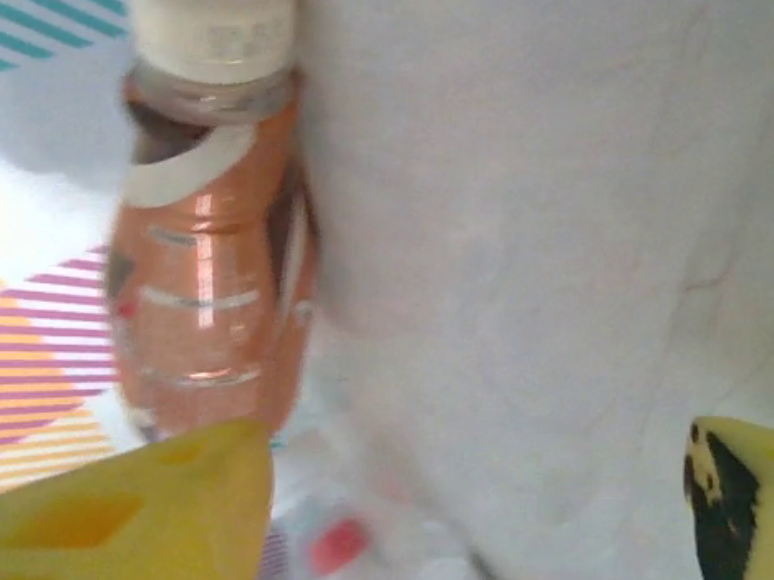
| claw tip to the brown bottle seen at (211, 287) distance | 10 centimeters. |
